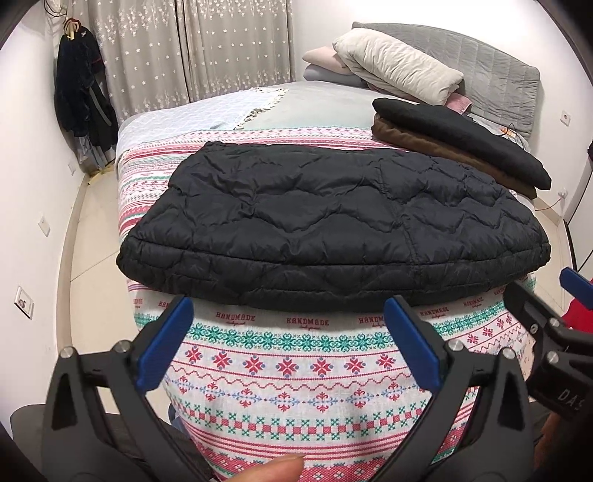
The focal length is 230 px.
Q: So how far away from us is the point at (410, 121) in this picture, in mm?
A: 508 millimetres
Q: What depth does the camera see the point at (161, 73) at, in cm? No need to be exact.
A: 157 centimetres
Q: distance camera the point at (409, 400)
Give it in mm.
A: 135 millimetres
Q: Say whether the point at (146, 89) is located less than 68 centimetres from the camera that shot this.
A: no
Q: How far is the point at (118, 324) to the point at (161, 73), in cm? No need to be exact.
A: 229 centimetres
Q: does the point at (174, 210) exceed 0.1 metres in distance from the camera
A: yes
